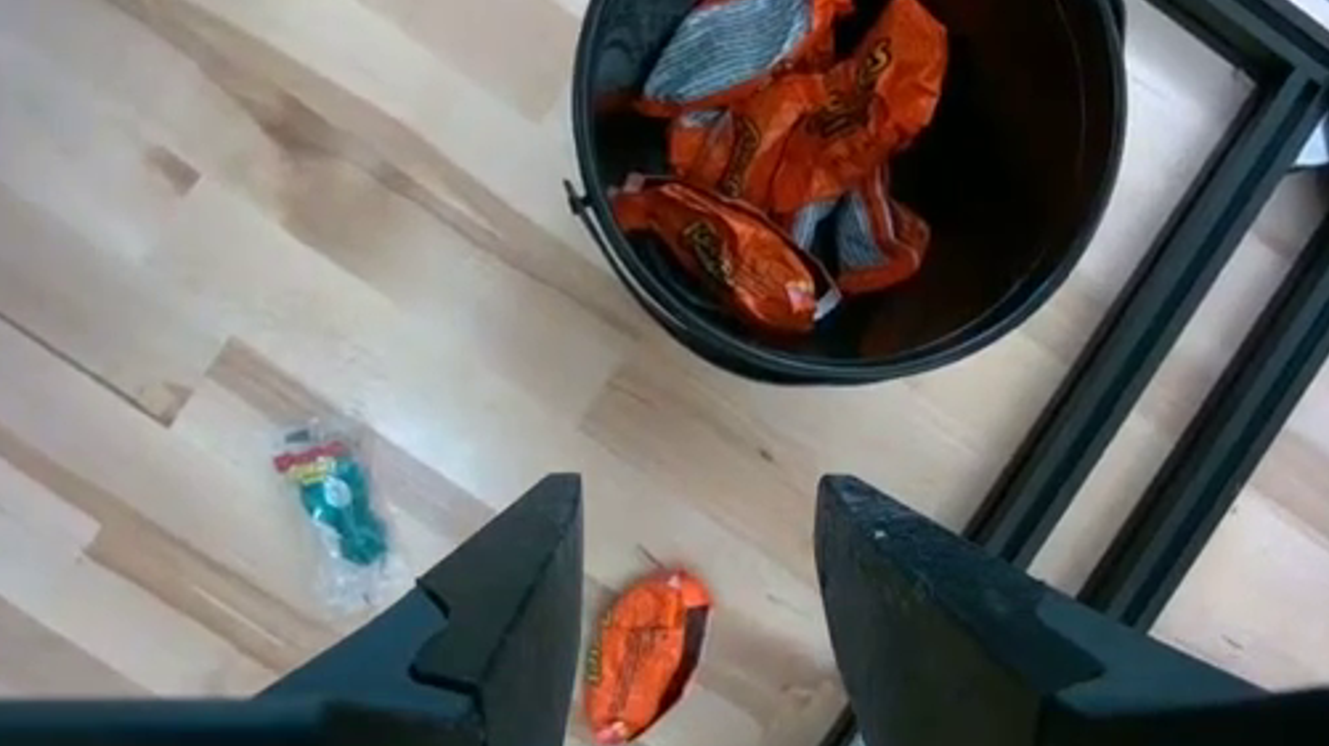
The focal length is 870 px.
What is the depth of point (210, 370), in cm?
32.6
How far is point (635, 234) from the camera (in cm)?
30.5
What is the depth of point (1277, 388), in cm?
33.1
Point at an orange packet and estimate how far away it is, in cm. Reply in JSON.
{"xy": [645, 654], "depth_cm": 32.4}
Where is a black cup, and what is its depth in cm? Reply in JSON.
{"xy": [844, 131], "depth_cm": 28.4}
